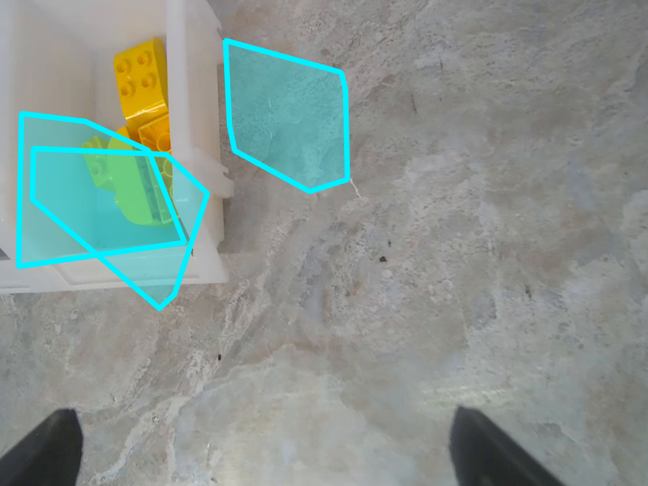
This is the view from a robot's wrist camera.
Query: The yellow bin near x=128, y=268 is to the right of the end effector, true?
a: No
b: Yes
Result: a
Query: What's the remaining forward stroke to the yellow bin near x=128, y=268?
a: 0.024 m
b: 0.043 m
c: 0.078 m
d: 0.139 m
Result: d
